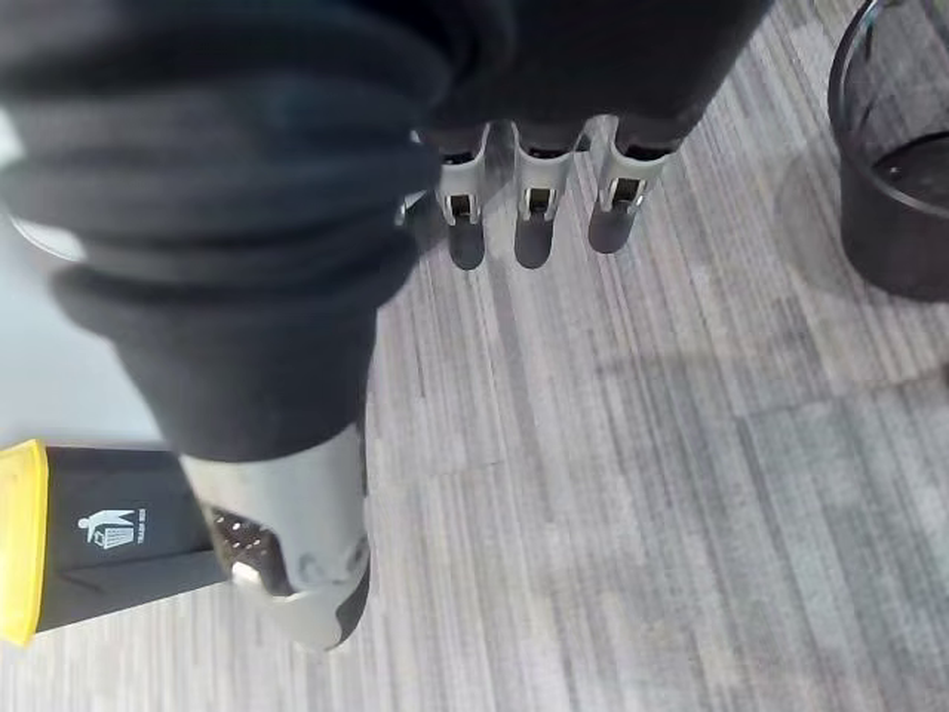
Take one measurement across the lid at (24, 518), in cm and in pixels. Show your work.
Real size ~ 34.3 cm
Edge pixels: (24, 444), (24, 644)
Size in the image = 644 - 444 = 200 px
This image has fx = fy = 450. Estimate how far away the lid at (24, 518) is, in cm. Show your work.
Depth = focal length * real size / size in the image = 450 * 34.3 / 200 = 77.2 cm
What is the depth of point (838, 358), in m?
0.497
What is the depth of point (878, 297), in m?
0.485
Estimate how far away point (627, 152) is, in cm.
10.8
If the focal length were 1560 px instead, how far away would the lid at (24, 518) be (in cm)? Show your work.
Depth = focal length * real size / size in the image = 1560 * 34.3 / 200 = 267.5 cm
